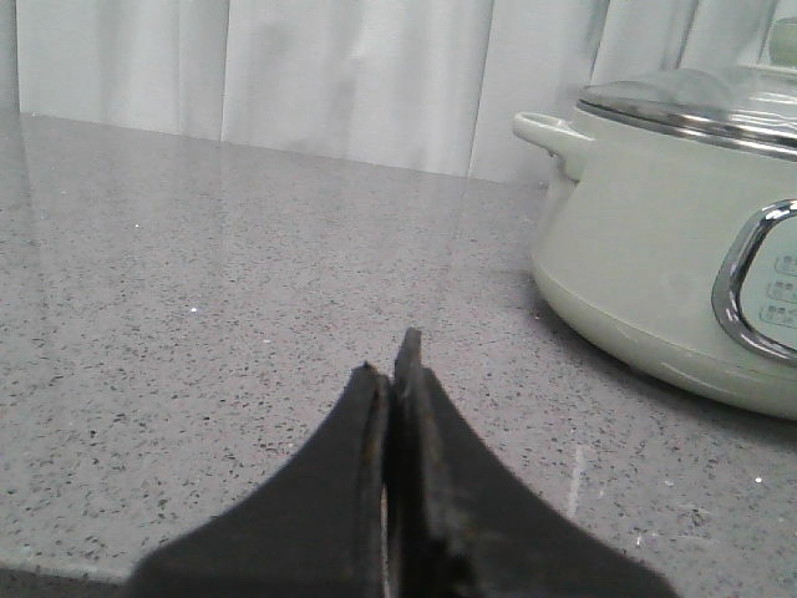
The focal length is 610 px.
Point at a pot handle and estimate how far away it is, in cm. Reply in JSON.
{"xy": [552, 133], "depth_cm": 33.7}
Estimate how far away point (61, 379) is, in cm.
27.0
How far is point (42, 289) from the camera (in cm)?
34.6
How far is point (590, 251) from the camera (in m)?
0.329
